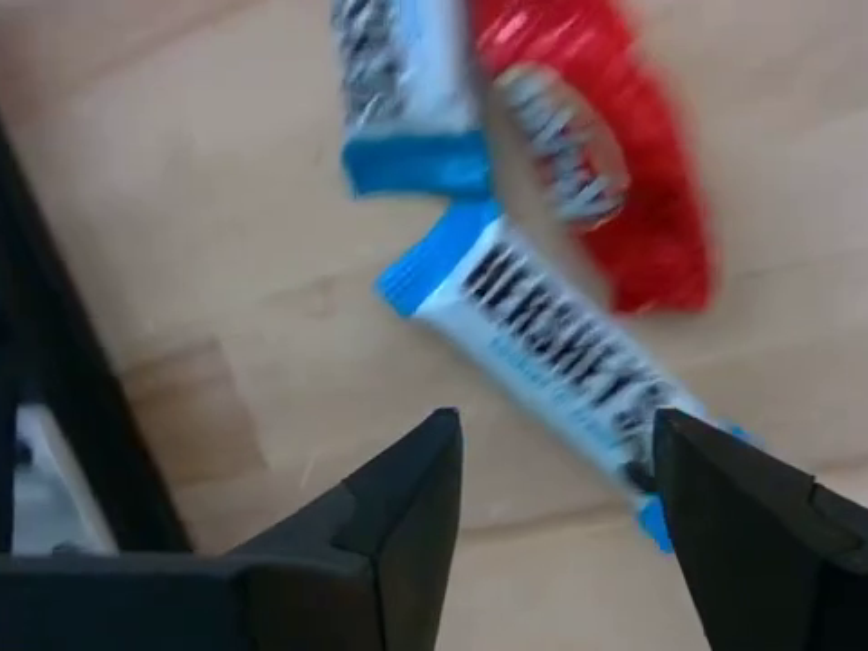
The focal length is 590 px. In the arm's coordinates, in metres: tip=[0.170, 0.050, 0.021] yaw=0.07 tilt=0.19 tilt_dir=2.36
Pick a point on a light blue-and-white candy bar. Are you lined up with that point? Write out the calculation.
Light blue-and-white candy bar: at (556, 364)
Where the gripper would land: (564, 392)
Gap right in the picture ≈ -0.003 m
Gap up in the picture ≈ 0.007 m
Picture right, in the arm's axes = (cos(yaw), sin(yaw)) = (cos(0.07), sin(0.07)) = (0.998, 0.070)
Picture up, in the arm's axes = (-sin(yaw), cos(yaw)) = (-0.070, 0.998)
Move = gap right × picture right + gap up × picture up = -0.003 × (0.998, 0.070) + 0.007 × (-0.070, 0.998) = (-0.003, 0.007) m
New position = tip + move = (0.170, 0.050) + (-0.003, 0.007) = (0.167, 0.057) m
Distance to move = √((-0.003)² + 0.007²) = 0.008 m
Lined up (within 0.02 m)? 0.008 < 0.02, so yes
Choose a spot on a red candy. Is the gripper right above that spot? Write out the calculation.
Red candy: at (601, 152)
Where the gripper would land: (564, 392)
Gap right in the picture ≈ 0.007 m
Gap up in the picture ≈ 0.053 m
Picture right, in the arm's axes = (cos(yaw), sin(yaw)) = (cos(0.07), sin(0.07)) = (0.998, 0.070)
Picture up, in the arm's axes = (-sin(yaw), cos(yaw)) = (-0.070, 0.998)
Move = gap right × picture right + gap up × picture up = 0.007 × (0.998, 0.070) + 0.053 × (-0.070, 0.998) = (0.003, 0.053) m
New position = tip + move = (0.170, 0.050) + (0.003, 0.053) = (0.173, 0.103) m
Distance to move = √(0.003² + 0.053²) = 0.053 m
Lined up (within 0.02 m)? 0.053 ≥ 0.02, so no
